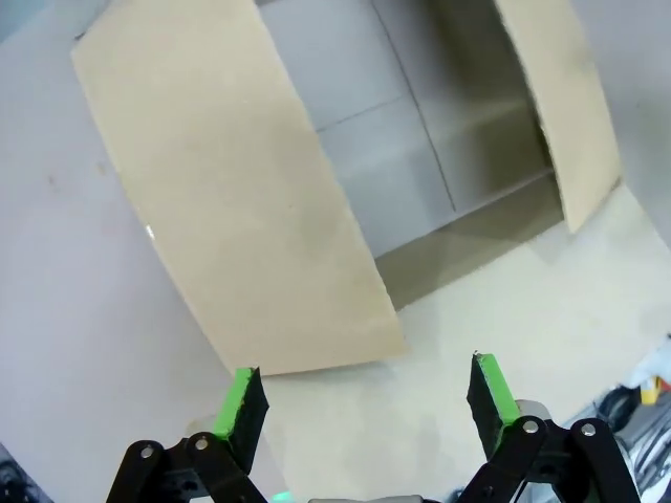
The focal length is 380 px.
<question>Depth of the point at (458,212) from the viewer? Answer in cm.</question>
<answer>35.4</answer>
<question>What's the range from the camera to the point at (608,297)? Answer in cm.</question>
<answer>22.5</answer>
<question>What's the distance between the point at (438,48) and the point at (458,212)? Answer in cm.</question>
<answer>16.0</answer>
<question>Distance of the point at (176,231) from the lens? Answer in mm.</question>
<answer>204</answer>
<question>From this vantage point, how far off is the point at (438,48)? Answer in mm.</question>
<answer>312</answer>
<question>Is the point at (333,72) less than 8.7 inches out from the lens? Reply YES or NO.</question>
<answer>NO</answer>
